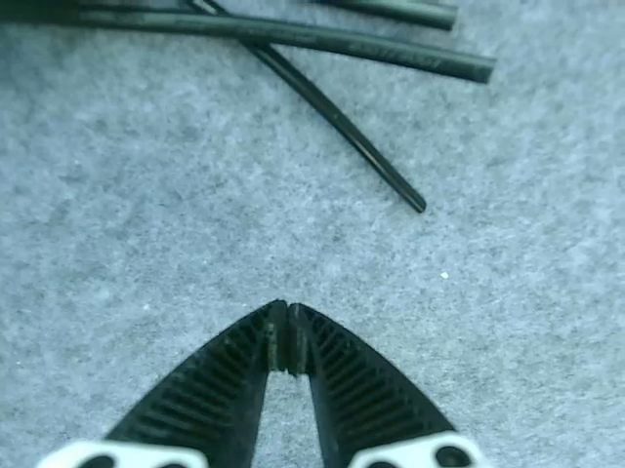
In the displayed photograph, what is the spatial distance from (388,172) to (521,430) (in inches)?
5.04

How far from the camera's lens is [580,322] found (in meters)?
0.157

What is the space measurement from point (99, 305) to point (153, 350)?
0.025 metres

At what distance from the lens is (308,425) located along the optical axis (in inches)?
7.19

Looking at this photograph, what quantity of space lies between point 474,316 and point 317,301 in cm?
5.6

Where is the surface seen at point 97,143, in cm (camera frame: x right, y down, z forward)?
(-6.4, -2.6, 12.6)

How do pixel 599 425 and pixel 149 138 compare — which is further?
pixel 599 425

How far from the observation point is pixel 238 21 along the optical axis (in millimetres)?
110

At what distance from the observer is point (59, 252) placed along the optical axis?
0.468ft

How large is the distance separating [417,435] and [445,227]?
0.073 metres

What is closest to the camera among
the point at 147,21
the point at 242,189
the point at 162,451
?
the point at 162,451

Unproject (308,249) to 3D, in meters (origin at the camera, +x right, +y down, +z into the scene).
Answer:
(-0.005, 0.005, 0.144)

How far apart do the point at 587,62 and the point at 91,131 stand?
5.33 inches

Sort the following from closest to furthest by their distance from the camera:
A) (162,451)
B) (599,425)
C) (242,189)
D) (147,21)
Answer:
1. (162,451)
2. (147,21)
3. (242,189)
4. (599,425)

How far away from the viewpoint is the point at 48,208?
5.32 inches

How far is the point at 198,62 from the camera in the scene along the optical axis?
116mm

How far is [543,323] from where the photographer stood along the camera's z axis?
157 millimetres

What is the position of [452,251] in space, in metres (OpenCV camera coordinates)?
(0.043, 0.005, 0.144)

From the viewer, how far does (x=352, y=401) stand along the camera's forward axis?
9.2cm

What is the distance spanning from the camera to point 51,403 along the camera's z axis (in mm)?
174

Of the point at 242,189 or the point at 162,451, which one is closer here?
the point at 162,451

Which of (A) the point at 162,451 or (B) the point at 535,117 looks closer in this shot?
(A) the point at 162,451
